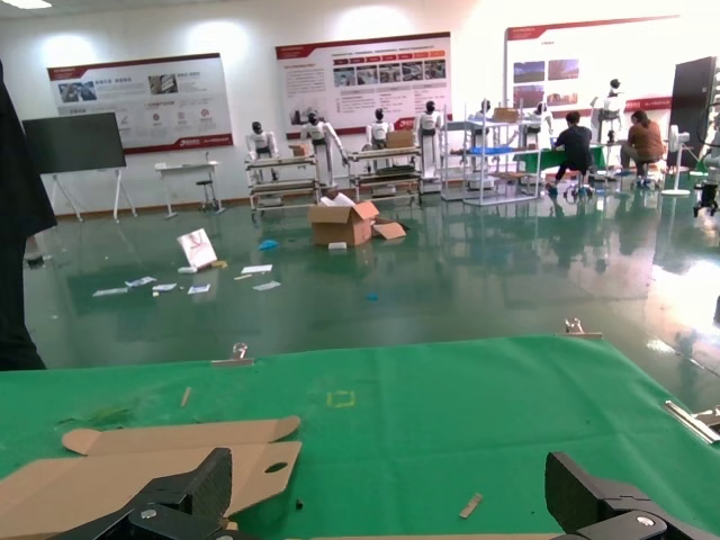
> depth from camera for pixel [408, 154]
approx. 620.8 cm
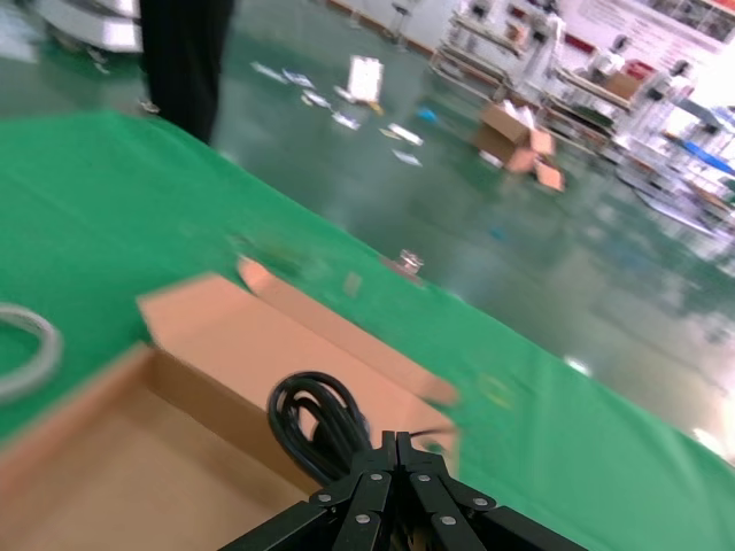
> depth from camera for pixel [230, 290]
approx. 51.3 cm
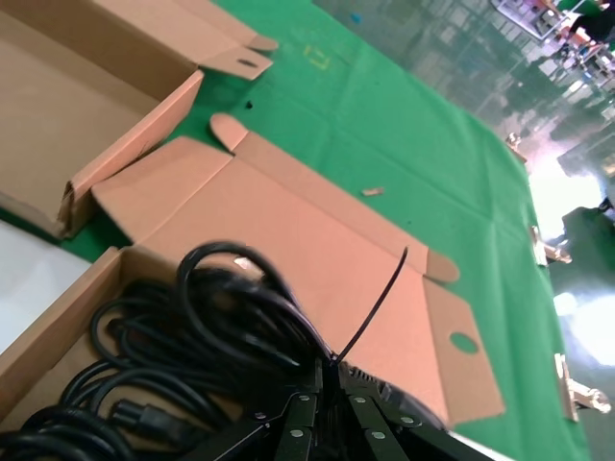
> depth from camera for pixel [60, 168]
approx. 27.7 cm
